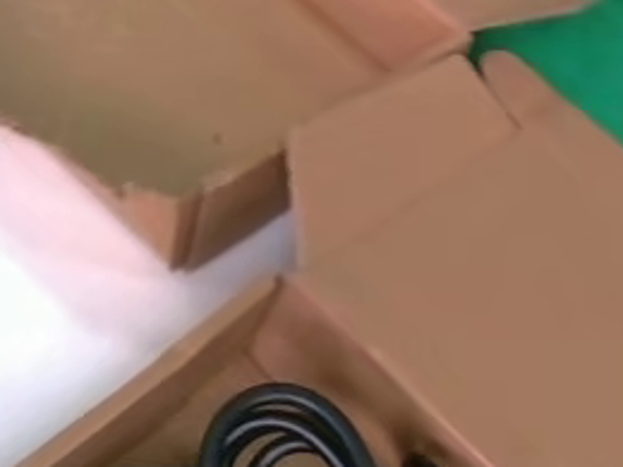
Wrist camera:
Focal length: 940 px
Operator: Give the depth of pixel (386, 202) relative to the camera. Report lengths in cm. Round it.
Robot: 38
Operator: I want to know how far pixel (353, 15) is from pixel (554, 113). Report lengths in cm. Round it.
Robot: 12
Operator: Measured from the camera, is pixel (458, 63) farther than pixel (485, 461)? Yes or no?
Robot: Yes
